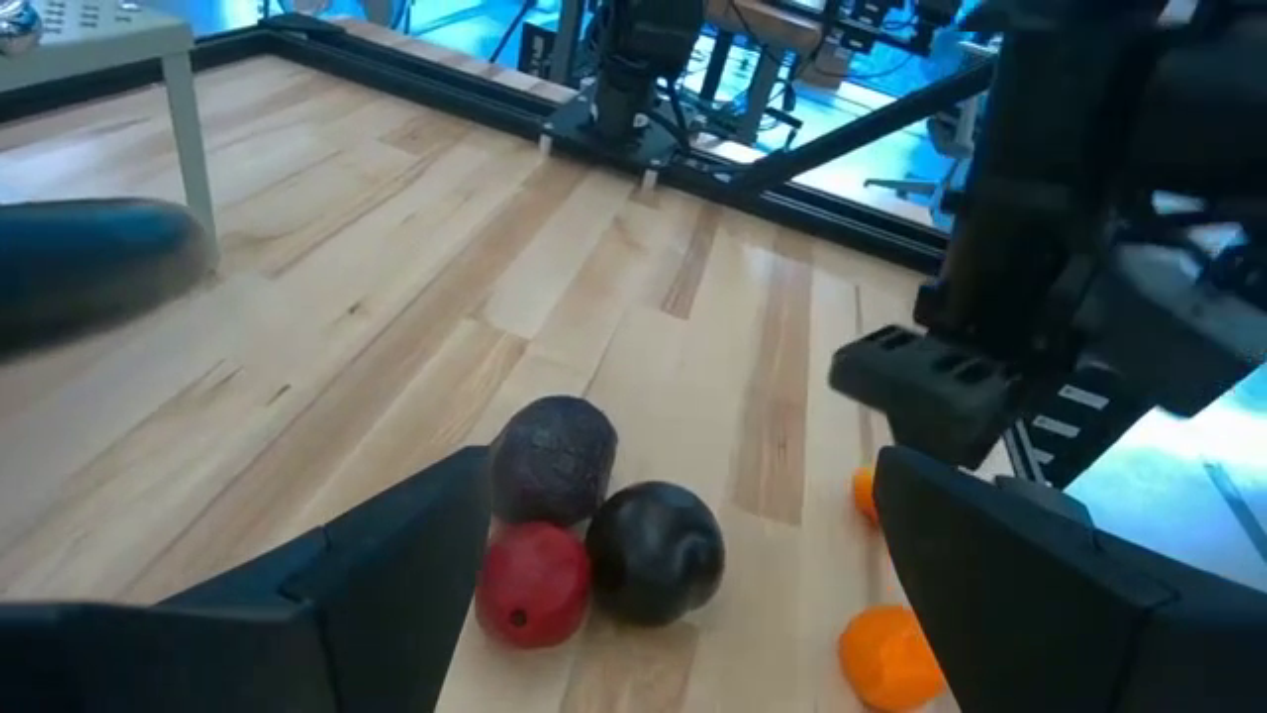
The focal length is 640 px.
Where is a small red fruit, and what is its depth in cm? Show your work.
Location: (535, 577)
Endpoints: (532, 523), (532, 646)
Apparent span = 646 − 523 = 123 px
True span ≈ 4.3 cm
Distance = focal length × true span ÷ apparent span = 640 × 4.3 ÷ 123 = 22.4 cm
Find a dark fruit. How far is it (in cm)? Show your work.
Location: (654, 541)
Endpoints: (644, 484), (668, 623)
Apparent span = √((668 − 644)² + (623 − 484)²) = 141 px
True span ≈ 5.5 cm
Distance = focal length × true span ÷ apparent span = 640 × 5.5 ÷ 141 = 25.0 cm
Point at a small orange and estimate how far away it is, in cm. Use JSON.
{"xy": [891, 670], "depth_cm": 25.9}
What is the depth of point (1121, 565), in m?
0.065
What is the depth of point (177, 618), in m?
0.041
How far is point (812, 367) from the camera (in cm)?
45.6
